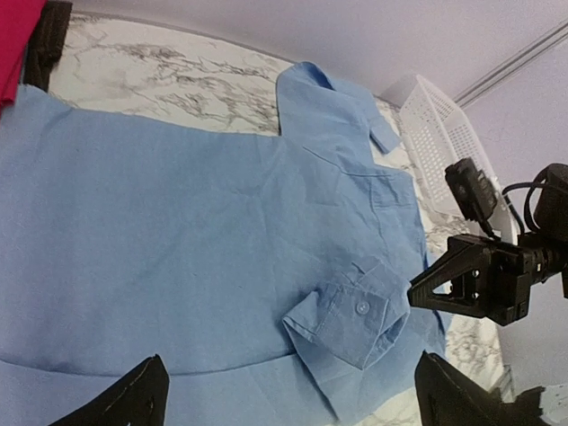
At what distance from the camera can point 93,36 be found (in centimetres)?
31.3

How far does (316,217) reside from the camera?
39.1cm

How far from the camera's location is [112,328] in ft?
0.708

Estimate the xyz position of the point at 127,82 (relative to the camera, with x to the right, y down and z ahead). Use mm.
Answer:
(-194, -162, 318)

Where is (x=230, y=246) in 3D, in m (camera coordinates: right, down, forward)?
(-0.055, 0.035, 0.309)

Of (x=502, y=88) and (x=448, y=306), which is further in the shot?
(x=502, y=88)

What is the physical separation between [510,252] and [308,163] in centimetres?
28.7

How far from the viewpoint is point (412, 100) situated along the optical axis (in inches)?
24.36

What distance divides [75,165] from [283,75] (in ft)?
1.201

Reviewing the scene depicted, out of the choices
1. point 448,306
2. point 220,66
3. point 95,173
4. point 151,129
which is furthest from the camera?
point 220,66

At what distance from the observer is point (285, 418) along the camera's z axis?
0.257 meters

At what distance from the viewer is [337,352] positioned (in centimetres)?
24.4

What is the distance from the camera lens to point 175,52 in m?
0.379

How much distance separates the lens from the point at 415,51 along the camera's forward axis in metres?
0.556

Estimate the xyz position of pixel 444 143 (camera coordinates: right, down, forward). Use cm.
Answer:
(31.7, -14.0, 53.4)

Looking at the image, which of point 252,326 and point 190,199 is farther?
point 190,199

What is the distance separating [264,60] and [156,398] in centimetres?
51.4

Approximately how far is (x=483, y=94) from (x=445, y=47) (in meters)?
0.243

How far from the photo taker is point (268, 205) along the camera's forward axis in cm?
35.8

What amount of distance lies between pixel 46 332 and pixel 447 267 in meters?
0.343

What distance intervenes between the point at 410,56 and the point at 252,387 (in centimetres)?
67.4

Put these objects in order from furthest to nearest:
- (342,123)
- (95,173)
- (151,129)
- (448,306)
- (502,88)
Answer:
1. (502,88)
2. (342,123)
3. (151,129)
4. (95,173)
5. (448,306)

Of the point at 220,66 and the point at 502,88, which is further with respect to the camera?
the point at 502,88
